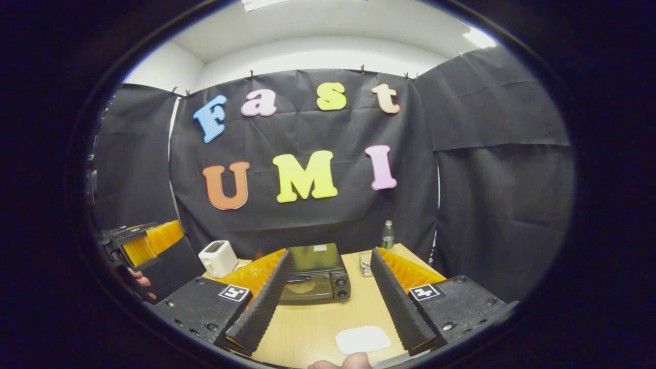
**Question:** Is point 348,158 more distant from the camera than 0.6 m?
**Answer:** yes

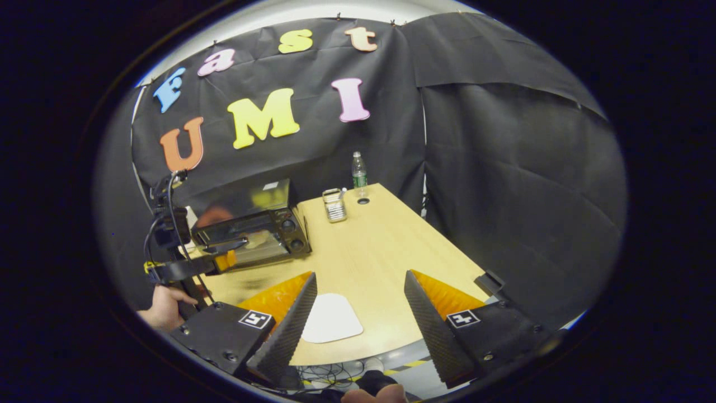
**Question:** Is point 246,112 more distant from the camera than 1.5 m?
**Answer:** no

